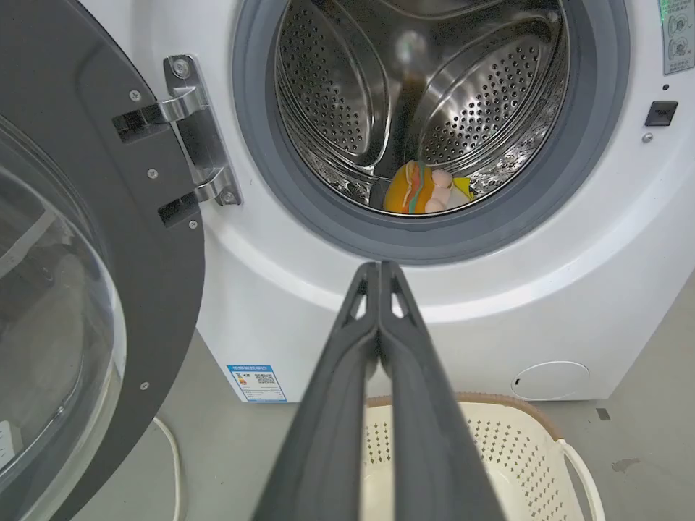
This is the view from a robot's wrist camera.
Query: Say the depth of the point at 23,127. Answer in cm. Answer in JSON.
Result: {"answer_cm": 22.6}
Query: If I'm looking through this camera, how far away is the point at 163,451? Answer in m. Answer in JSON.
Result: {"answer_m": 0.619}
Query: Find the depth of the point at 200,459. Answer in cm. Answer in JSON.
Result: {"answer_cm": 59.9}
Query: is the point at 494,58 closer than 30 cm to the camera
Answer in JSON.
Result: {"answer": false}
